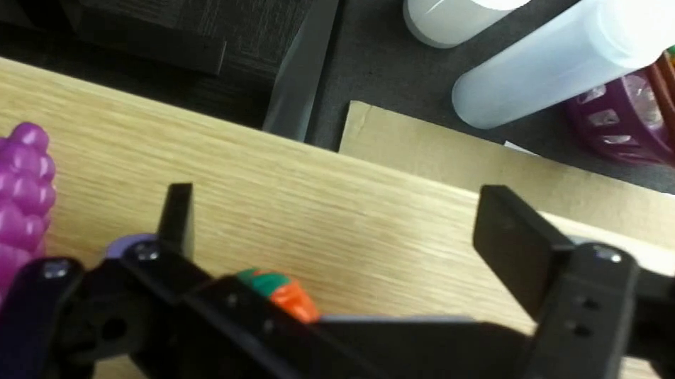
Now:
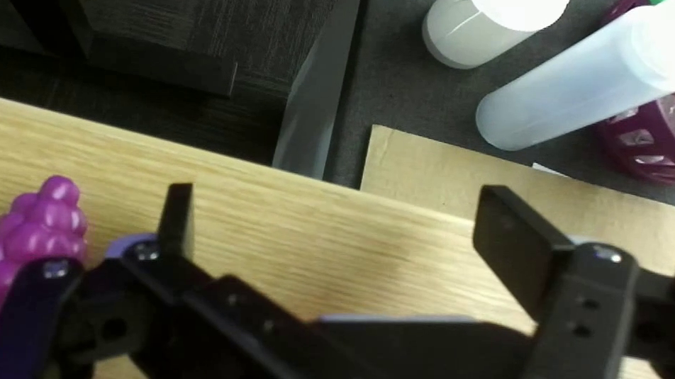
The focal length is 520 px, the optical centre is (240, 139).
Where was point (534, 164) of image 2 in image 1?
[506, 142]
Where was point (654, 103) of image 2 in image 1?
[620, 83]
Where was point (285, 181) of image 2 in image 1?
[249, 137]
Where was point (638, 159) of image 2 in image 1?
[605, 139]
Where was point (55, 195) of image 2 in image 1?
[25, 140]
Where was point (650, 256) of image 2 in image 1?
[614, 233]
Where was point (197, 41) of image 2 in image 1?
[187, 20]
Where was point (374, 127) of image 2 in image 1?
[352, 103]
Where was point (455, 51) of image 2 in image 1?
[433, 29]
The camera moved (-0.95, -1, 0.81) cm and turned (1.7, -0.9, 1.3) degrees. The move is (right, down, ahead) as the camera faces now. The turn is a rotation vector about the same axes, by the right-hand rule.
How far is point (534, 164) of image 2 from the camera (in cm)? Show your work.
Match in image 1: (506, 142)
Lens distortion: small
Corrected for the turn = (506, 142) rotated by (-1.7, 0.9, -1.3) degrees = (517, 151)
Disparity in x = 517 - 534 = -17 px
Pixels from centre = 517 - 240 = 277 px
Depth = (focal length * move right - pixels from centre * move ahead) / disparity = (520 * (-0.95) - 277 * 0.81) / (-17) = (-494 - 224.37) / (-17) = -718.37 / (-17) = 42.3 cm
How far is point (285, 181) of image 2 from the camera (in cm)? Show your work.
Match in image 1: (249, 137)
Lens distortion: small
Corrected for the turn = (249, 137) rotated by (-1.7, 0.9, -1.3) degrees = (257, 152)
Disparity in y = 152 - 181 = -29 px
Pixels from centre = 152 - 139 = 13 px
Depth = (focal length * move down - pixels from centre * move ahead) / disparity = (520 * (-1) - 13 * 0.81) / (-29) = (-520 - 10.53) / (-29) = -530.53 / (-29) = 18.3 cm
